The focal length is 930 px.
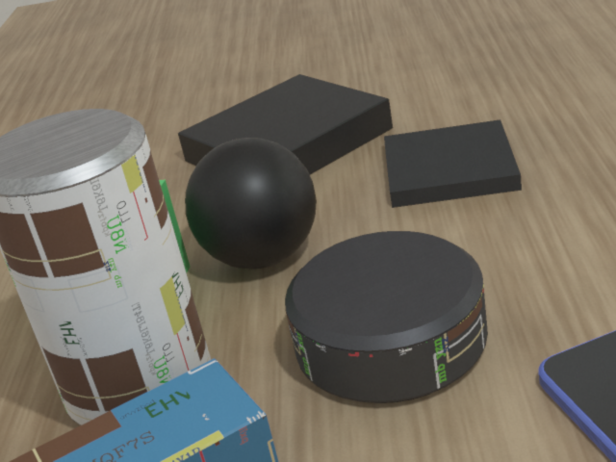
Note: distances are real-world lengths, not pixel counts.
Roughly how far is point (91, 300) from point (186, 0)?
0.633m

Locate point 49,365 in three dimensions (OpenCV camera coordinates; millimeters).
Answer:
(-106, 55, 383)

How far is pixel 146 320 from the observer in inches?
14.35

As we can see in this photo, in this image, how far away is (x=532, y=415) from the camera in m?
0.357

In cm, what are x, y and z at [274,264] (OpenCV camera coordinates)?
(-1.7, 1.7, 47.1)

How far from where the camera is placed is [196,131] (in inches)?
23.28

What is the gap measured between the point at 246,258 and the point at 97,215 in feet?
0.418

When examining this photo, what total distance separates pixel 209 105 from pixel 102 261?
354mm

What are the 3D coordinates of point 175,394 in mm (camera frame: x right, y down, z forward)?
(-50, 62, 354)

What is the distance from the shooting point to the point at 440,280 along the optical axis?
0.384 meters

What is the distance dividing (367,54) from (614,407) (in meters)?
0.433

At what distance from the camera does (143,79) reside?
0.754 m

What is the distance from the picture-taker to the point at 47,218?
1.090ft

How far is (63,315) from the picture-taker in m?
0.355

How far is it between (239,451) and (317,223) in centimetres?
19.5

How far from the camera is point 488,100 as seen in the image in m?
0.609

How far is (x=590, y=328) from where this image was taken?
39.5cm

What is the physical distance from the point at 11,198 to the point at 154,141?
0.319m
